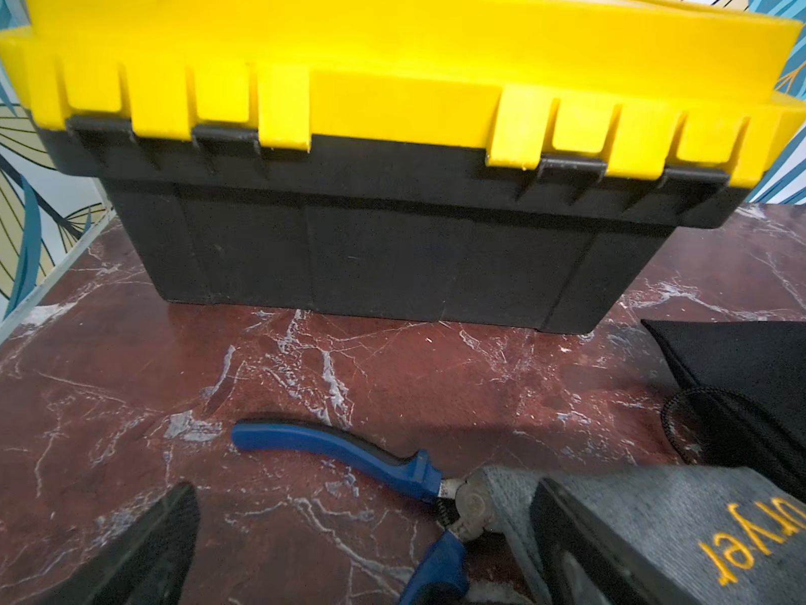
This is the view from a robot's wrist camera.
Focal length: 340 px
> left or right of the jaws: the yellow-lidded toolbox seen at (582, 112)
I'd say right.
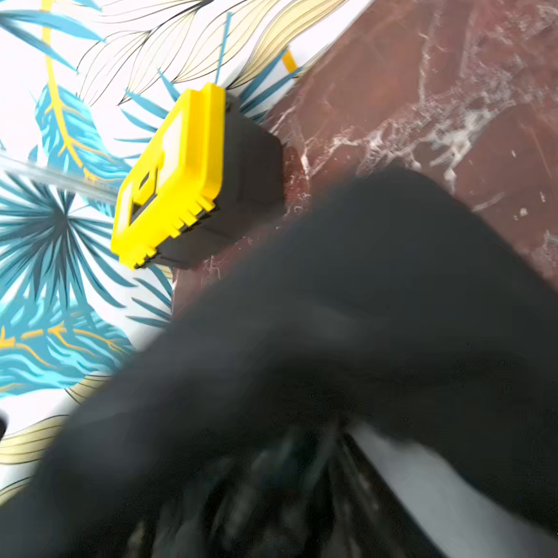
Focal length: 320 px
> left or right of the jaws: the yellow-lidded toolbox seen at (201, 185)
I'd say left.
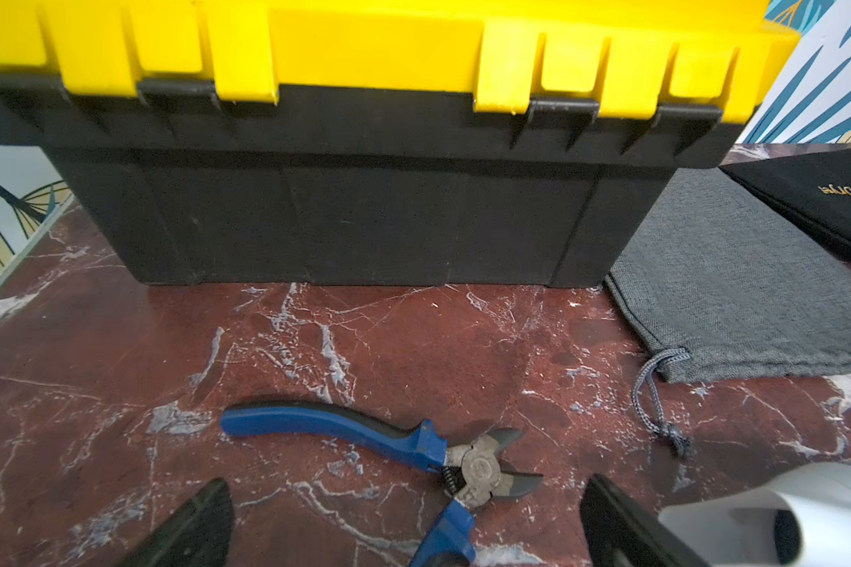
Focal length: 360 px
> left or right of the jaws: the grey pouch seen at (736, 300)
I'd say right.
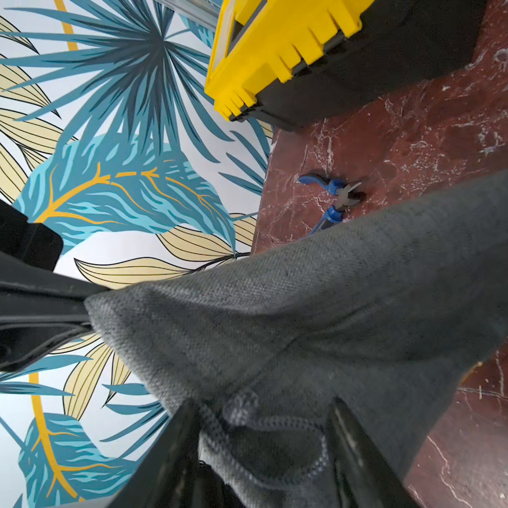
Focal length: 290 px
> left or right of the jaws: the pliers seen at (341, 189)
I'd say right.
